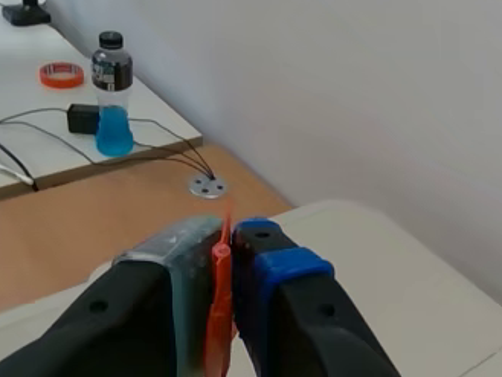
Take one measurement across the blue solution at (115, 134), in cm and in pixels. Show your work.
True span ≈ 9.5 cm
Endpoints: (115, 106), (115, 156)
Apparent span = 156 - 106 = 50 px
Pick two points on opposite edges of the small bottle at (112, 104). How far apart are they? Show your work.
True span ≈ 23.2 cm
Endpoints: (111, 32), (113, 156)
Apparent span = √((113 - 111)² + (156 - 32)²) = 124 px
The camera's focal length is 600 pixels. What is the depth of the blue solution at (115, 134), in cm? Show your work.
Distance = focal length · true span / apparent span = 600 · 9.5 / 50 = 114.0 cm
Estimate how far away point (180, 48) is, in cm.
124.4
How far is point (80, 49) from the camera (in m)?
1.57
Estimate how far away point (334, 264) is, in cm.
64.6
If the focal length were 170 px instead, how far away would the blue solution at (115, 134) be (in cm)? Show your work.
Distance = focal length · true span / apparent span = 170 · 9.5 / 50 = 32.3 cm
